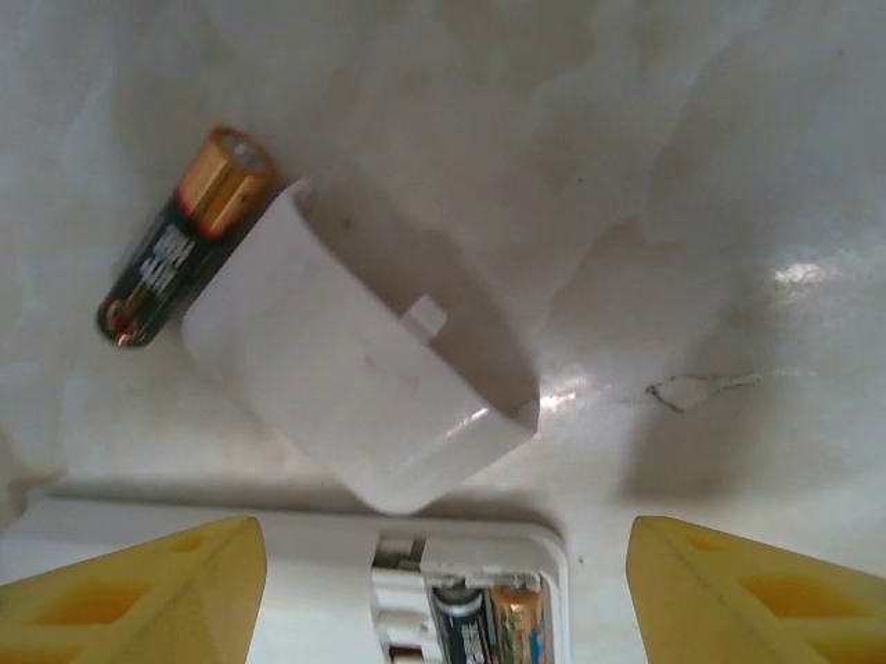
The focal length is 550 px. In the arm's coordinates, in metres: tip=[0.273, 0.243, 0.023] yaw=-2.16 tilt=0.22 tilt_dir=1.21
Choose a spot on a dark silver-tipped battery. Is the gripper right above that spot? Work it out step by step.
Dark silver-tipped battery: at (460, 605)
Going straight down, the gripper lands at: (459, 493)
Error right in the picture ≈ 0.003 m
Error up in the picture ≈ -0.017 m
Picture right, in the arm's axes = (cos(yaw), sin(yaw)) = (cos(-2.16), sin(-2.16)) = (-0.556, -0.831)
Picture up, in the arm's axes = (-sin(yaw), cos(yaw)) = (0.831, -0.556)
Move = error right × picture right + error up × picture up = 0.003 × (-0.556, -0.831) + (-0.017) × (0.831, -0.556) = (-0.016, 0.007) m
Goal = tip + move = (0.273, 0.243) + (-0.016, 0.007) = (0.257, 0.250) m
Length of the move = √((-0.016)² + 0.007²) = 0.017 m
Lined up (within 0.02 m)? 0.017 < 0.02, so yes
